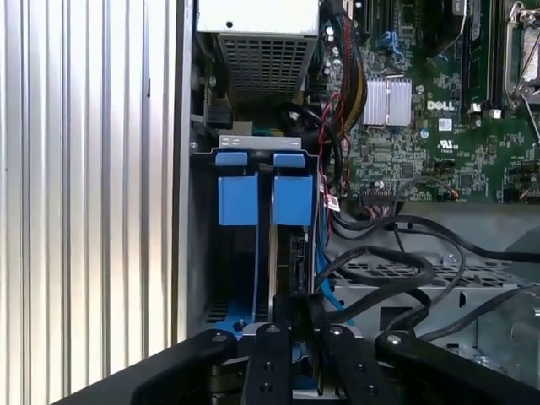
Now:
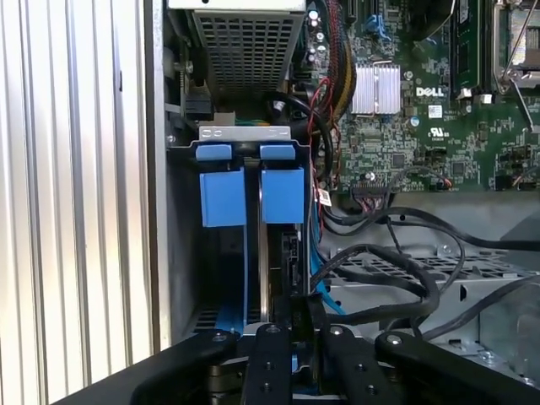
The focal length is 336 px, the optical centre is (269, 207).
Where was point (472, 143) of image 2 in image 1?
[481, 156]
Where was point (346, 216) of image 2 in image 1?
[355, 221]
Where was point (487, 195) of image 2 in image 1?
[494, 207]
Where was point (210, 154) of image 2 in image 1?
[228, 160]
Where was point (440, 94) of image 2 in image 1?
[450, 107]
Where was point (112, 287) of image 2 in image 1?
[132, 278]
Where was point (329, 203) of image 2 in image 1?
[338, 209]
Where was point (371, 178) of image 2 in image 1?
[380, 186]
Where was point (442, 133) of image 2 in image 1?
[451, 146]
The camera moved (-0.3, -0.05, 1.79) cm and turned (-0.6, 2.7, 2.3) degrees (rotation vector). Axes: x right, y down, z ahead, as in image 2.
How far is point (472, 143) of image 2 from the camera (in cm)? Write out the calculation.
Match in image 1: (481, 156)
Lens distortion: small
With the camera's turn undone = (481, 156) rotated by (0.6, -2.7, -2.3) degrees = (458, 146)
Disparity in x = 458 - 472 = -14 px
Pixels from centre = 458 - 269 = 189 px
Depth = (focal length × move right - pixels from centre × move ahead) / disparity = (336 × (-0.3) - 189 × 1.79) / (-14) = (-100.8 - 338.31) / (-14) = -439.11 / (-14) = 31.4 cm
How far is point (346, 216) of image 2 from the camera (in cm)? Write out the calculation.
Match in image 1: (355, 221)
Lens distortion: small
With the camera's turn undone = (355, 221) rotated by (0.6, -2.7, -2.3) degrees = (339, 214)
Disparity in x = 339 - 346 = -7 px, too small to triangulate
Depth by eye ≈ 31.3 cm
